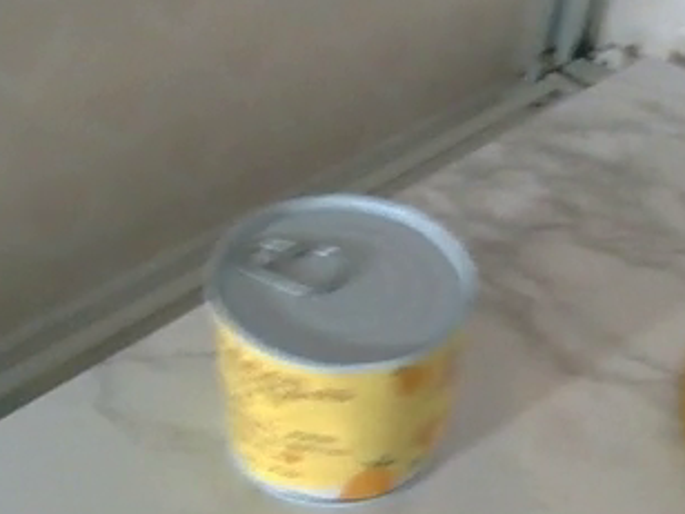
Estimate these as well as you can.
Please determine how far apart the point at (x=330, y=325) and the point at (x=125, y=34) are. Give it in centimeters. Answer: About 15.6 centimeters apart.
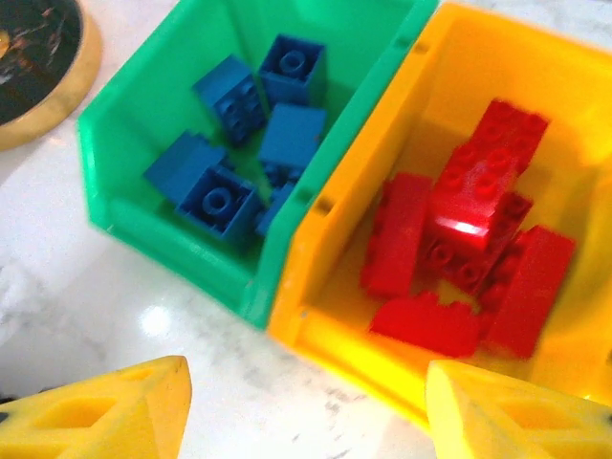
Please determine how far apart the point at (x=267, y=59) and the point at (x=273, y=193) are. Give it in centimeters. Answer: About 8.1 centimeters apart.
